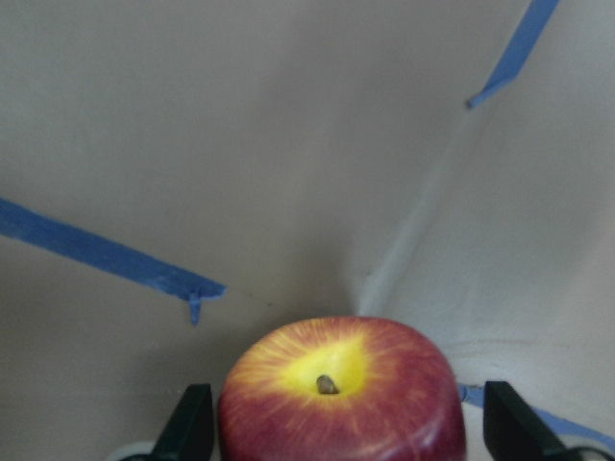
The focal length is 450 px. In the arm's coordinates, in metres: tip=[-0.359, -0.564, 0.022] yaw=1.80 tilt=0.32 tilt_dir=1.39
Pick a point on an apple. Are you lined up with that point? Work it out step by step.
Apple: at (342, 400)
Spot straight below the gripper: (330, 369)
Offset right in the picture ≈ -0.014 m (as if seen from straight overhead; perspective puts the point's pixel right of the landing spot)
Offset up in the picture ≈ 0.021 m (as if seen from straight overhead; perspective puts the point's pixel below the landing spot)
Picture right, in the arm's axes = (cos(yaw), sin(yaw)) = (cos(1.80), sin(1.80)) = (-0.227, 0.974)
Picture up, in the arm's axes = (-sin(yaw), cos(yaw)) = (-0.974, -0.227)
Move = offset right × picture right + offset up × picture up = -0.014 × (-0.227, 0.974) + 0.021 × (-0.974, -0.227) = (-0.017, -0.018) m
Goal = tip + move = (-0.359, -0.564) + (-0.017, -0.018) = (-0.376, -0.582) m
Length of the move = √((-0.017)² + (-0.018)²) = 0.025 m
Lined up (within 0.02 m)? 0.025 ≥ 0.02, so no
